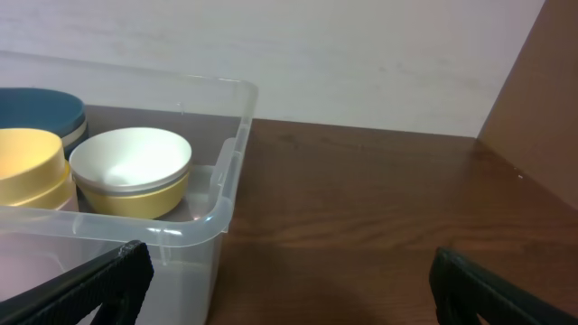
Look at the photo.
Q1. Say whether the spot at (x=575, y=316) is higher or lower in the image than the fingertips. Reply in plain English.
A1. In the image, the spot at (x=575, y=316) appears lower than the fingertips.

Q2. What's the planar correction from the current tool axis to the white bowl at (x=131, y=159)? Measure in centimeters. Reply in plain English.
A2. Move 18.9 centimeters left and 7.3 centimeters down.

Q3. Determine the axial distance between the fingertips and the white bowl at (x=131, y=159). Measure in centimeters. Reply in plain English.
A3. Roughly 24.9 centimeters.

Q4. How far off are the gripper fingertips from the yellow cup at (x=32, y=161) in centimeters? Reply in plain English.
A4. 21.3 centimeters.

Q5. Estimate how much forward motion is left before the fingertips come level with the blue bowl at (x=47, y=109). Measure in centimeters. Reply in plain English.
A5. Approximately 26.7 centimeters.

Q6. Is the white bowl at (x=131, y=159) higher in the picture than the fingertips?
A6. Yes.

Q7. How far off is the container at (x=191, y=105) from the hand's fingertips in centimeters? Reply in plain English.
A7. 32.5 centimeters.

